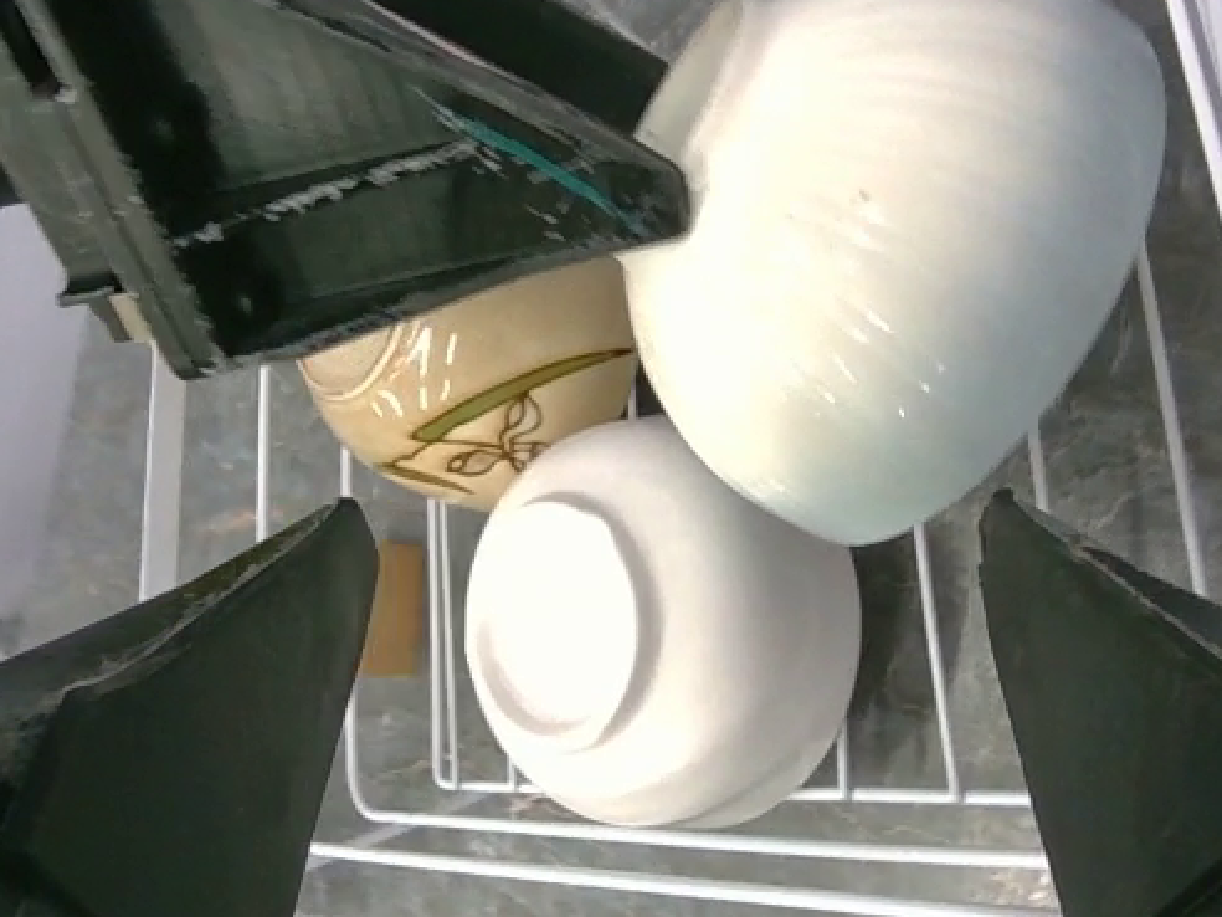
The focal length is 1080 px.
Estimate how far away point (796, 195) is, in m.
0.169
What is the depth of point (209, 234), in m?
0.167
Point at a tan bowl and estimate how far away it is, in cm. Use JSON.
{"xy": [495, 374], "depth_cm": 29.4}
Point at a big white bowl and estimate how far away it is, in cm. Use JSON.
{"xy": [905, 113], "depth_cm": 16.4}
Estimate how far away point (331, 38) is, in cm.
15.9
